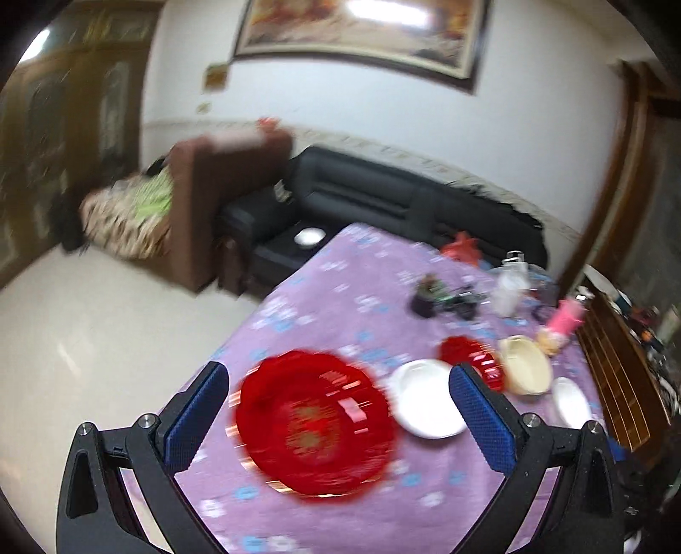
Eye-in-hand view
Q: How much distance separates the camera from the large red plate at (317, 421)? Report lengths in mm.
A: about 333 mm
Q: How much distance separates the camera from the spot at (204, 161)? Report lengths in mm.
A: about 1050 mm
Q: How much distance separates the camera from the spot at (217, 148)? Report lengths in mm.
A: about 1091 mm
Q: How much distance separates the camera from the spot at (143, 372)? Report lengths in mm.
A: about 1007 mm
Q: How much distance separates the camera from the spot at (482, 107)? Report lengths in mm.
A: about 1250 mm
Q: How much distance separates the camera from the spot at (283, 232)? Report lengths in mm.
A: about 1491 mm
